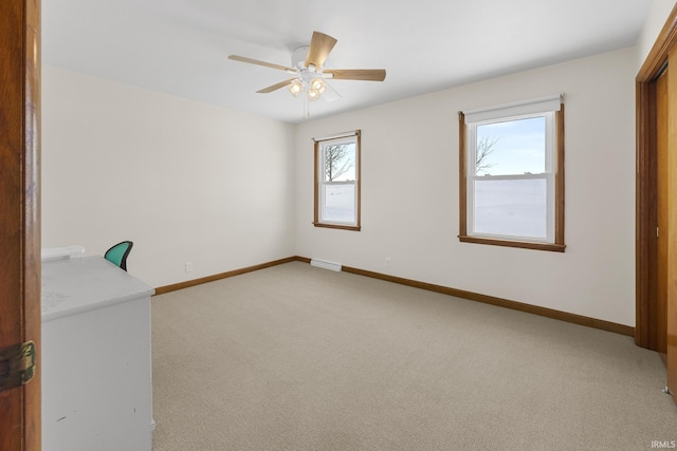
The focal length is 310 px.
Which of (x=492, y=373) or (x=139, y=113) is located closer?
(x=492, y=373)

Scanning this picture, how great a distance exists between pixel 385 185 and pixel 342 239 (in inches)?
46.2

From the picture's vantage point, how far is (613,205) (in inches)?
108

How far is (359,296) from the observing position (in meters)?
3.79

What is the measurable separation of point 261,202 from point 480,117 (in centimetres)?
342

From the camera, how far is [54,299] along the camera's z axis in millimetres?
1251

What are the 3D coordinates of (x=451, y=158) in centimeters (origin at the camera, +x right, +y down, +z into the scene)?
(137, -81, 372)

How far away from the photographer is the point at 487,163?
11.6 ft

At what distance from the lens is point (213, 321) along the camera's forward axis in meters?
3.01

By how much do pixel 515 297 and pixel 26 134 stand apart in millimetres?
3828

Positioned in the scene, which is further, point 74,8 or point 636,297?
point 636,297

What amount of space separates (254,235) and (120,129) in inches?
89.0

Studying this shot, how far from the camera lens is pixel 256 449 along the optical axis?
1.50m

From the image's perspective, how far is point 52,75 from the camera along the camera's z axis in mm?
2986

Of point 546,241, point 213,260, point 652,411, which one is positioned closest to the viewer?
point 652,411

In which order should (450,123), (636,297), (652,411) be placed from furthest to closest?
(450,123) → (636,297) → (652,411)

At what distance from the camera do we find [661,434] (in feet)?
5.16

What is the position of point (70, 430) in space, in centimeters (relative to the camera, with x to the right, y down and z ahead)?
(-106, 81, 121)

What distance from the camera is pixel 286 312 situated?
10.7ft

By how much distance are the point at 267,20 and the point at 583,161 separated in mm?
3018

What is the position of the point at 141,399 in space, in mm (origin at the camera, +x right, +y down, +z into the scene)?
(-887, 785, 1376)

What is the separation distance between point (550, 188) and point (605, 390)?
1.88m
